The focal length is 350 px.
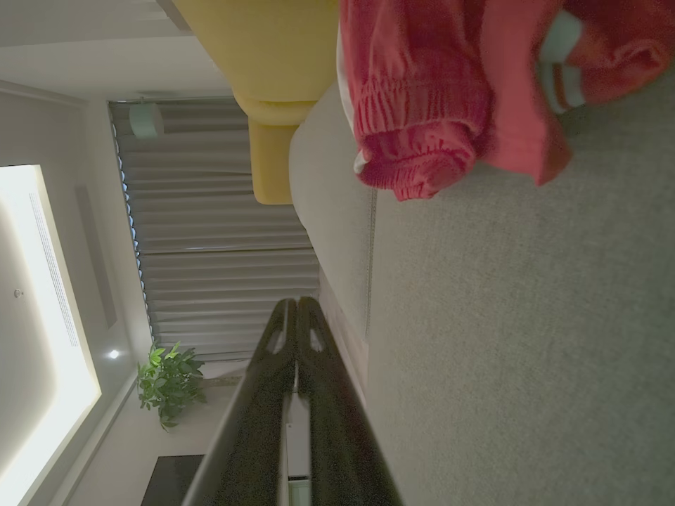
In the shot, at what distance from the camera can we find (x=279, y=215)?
3.82 m

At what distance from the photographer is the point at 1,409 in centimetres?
193.5

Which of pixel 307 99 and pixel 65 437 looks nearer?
pixel 307 99

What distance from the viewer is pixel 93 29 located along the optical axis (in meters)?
1.47

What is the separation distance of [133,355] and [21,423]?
6.167 ft

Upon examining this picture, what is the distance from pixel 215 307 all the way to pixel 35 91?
2.60m

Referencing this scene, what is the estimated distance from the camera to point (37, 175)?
2463mm

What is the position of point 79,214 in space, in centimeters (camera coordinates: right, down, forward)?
(-248.6, -38.3, 307.3)

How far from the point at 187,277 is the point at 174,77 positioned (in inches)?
84.63

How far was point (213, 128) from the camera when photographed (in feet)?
11.35

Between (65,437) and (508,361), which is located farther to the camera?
(65,437)

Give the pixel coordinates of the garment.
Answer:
[461,92]

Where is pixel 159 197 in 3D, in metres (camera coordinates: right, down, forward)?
(-1.887, -0.601, 3.521)

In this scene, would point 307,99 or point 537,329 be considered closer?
point 537,329

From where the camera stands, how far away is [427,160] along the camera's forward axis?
19.3cm

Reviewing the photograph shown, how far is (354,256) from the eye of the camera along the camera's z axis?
2.135ft

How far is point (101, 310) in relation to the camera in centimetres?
339.5

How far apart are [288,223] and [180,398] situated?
2.15 m
